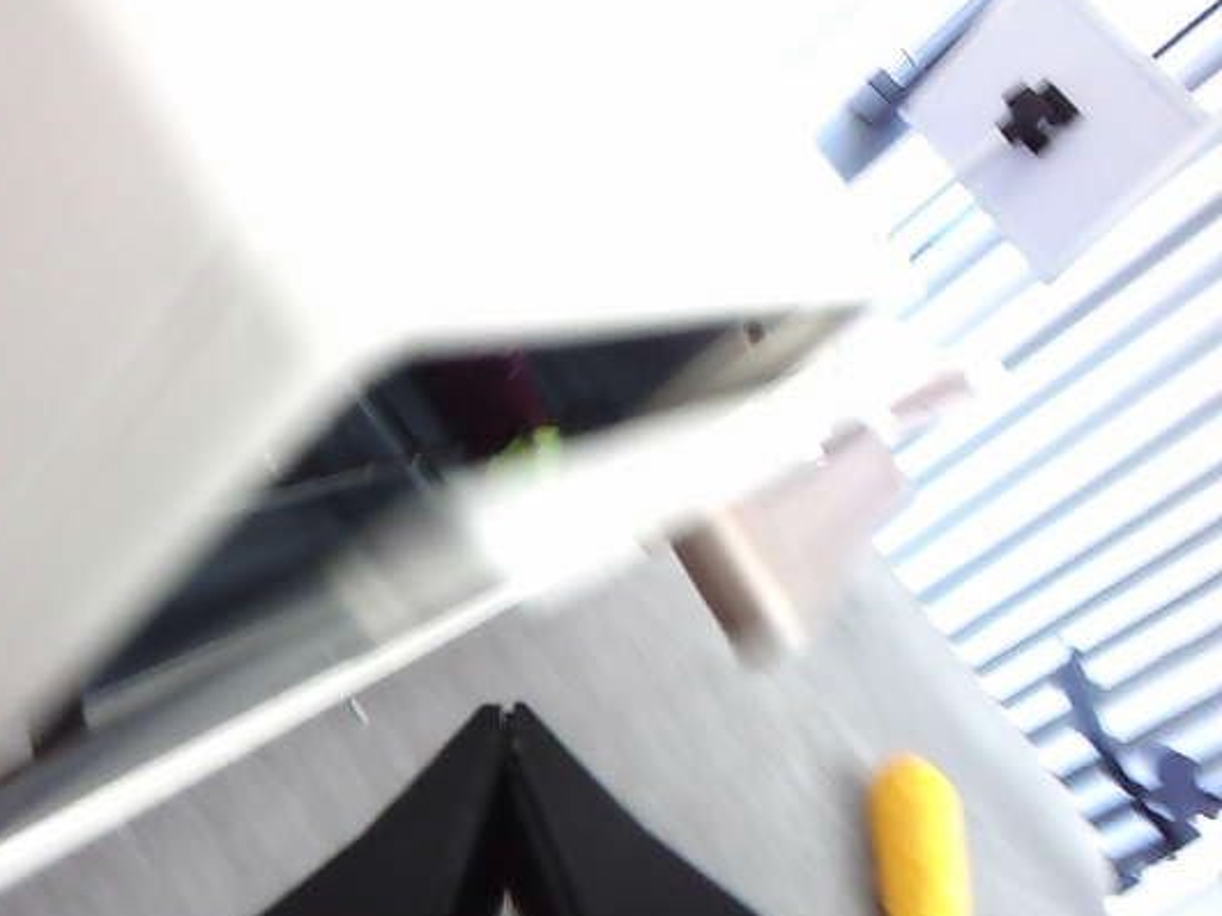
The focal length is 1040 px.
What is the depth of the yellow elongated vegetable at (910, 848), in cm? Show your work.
Real span ≈ 4.5 cm
Opposite edges: (876, 852), (962, 842)
Span in pixels = √((962 − 876)² + (852 − 842)²) = 87 px
Distance = focal length × real span ÷ span in pixels = 1040 × 4.5 ÷ 87 = 53.8 cm
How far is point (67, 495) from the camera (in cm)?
11.0
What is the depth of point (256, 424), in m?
0.10
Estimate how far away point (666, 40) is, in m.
0.27
